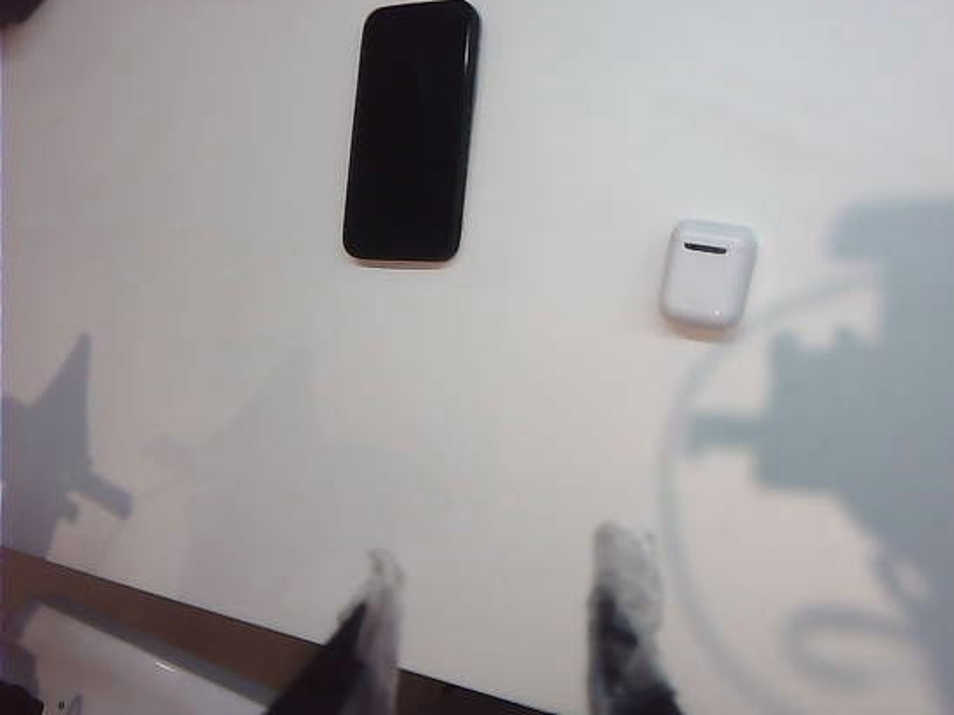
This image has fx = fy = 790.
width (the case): 44 millimeters
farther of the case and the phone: The phone
